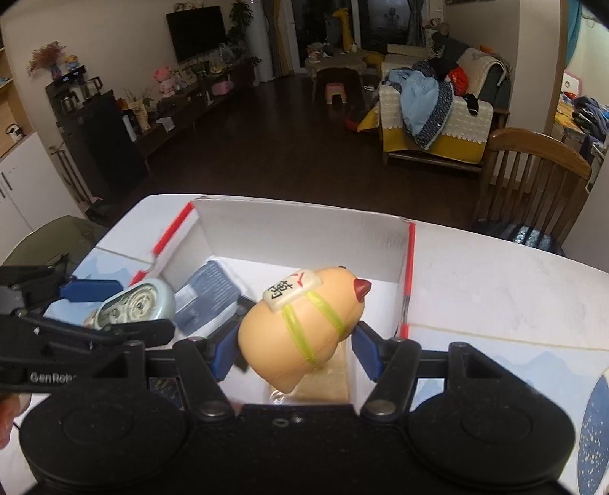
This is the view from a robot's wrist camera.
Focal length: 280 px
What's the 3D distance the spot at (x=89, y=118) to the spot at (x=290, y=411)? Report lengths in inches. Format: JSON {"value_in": 93.5}
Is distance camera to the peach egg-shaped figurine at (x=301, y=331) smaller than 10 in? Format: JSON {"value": true}
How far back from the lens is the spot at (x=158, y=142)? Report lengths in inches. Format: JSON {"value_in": 90.0}
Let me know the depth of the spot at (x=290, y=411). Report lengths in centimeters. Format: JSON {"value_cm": 5.6}
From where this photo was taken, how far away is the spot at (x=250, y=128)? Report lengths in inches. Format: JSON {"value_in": 98.9}
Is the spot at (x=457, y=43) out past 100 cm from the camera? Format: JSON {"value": true}
